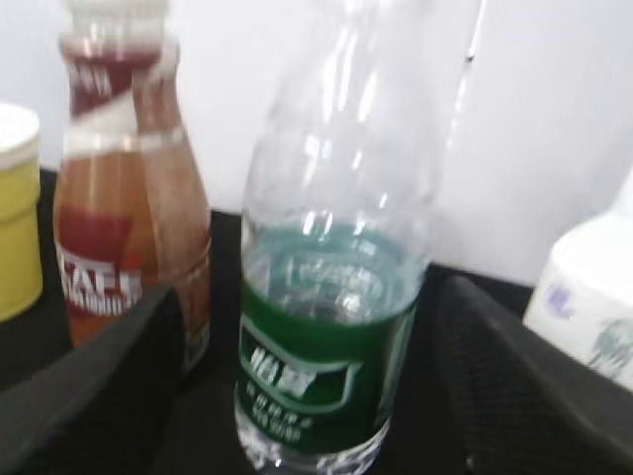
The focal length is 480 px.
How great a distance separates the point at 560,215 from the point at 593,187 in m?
0.024

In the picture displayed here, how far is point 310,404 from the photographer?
5.77 inches

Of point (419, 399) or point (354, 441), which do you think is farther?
point (419, 399)

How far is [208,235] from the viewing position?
0.197 metres

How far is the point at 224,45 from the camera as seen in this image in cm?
30.4

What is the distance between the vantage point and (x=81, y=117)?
0.156 m

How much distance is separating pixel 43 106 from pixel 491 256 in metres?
0.335

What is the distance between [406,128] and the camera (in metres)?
0.294

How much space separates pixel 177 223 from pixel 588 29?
0.727 ft

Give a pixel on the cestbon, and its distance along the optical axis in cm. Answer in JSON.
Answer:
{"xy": [331, 328], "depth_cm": 13.2}

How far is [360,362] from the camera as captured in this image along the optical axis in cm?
14.0

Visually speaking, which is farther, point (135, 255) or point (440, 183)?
point (440, 183)

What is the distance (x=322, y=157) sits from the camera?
1.045 ft

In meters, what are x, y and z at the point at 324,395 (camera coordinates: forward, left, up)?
(0.144, -0.002, -0.052)

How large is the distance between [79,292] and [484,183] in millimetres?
227

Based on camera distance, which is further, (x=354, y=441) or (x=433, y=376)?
(x=433, y=376)

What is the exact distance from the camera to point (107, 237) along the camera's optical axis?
0.532 feet

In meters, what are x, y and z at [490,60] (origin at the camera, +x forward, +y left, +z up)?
(0.265, -0.093, 0.087)
